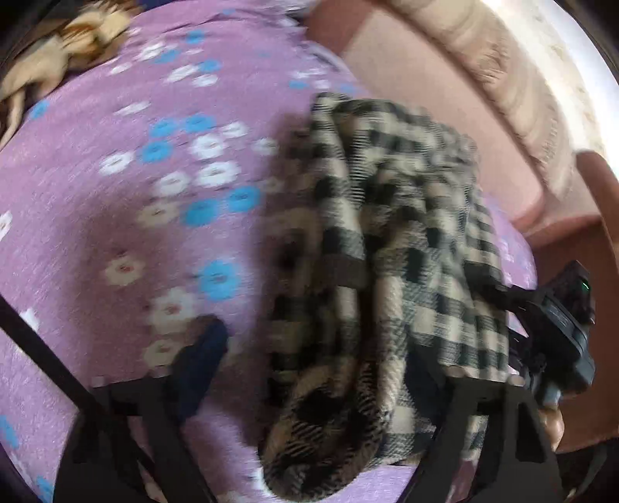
(1) How far from the camera would you say the purple flowered bedspread seen at (115, 216) is, in cm?
Solution: around 11 centimetres
(2) Along the viewing direction, how far away is pixel (287, 171), in cm?
Solution: around 17 centimetres
(3) What distance separates pixel (268, 121) from the camera, in cm?
Solution: around 18 centimetres
(4) How far off is pixel (195, 288) from whoever took this picture, in cm?
Solution: around 12 centimetres
(5) How far is pixel (205, 144) from me, looking through this camera, in cm?
Solution: around 15 centimetres
(6) How much distance lies between pixel (134, 327) and pixel (195, 288), point to point, in cm?
Solution: around 4 centimetres
(7) If you stretched a string from the purple flowered bedspread seen at (115, 216) straight to pixel (268, 121), how long would it be, in cm?
Solution: around 15 centimetres
(8) How far back from the lens is pixel (138, 224), in cm?
Solution: around 11 centimetres
